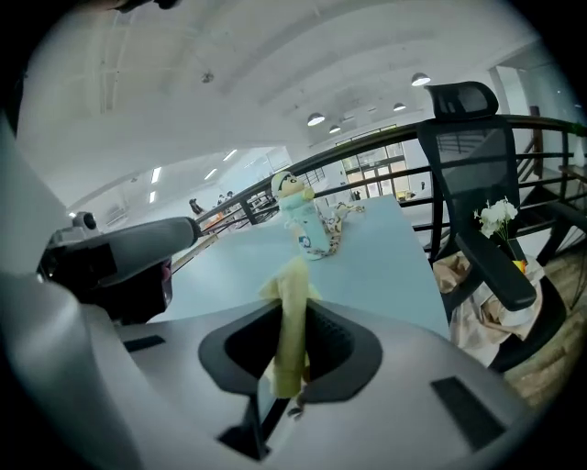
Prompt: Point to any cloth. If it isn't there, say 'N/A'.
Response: column 291, row 340

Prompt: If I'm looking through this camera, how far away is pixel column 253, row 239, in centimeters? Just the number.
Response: 66.7

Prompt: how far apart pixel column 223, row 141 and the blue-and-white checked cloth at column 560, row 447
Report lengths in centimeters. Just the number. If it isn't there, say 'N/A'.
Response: N/A

